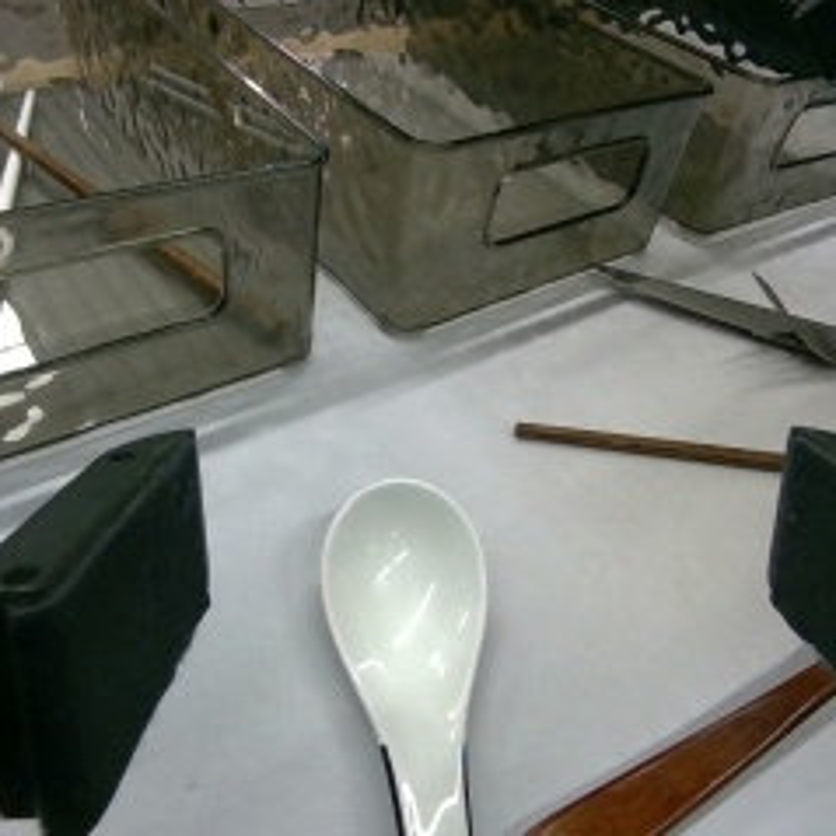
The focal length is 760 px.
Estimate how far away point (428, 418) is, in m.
0.26
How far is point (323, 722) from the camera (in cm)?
17.7
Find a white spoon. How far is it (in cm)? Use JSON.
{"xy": [400, 550], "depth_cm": 19.7}
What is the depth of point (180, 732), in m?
0.17
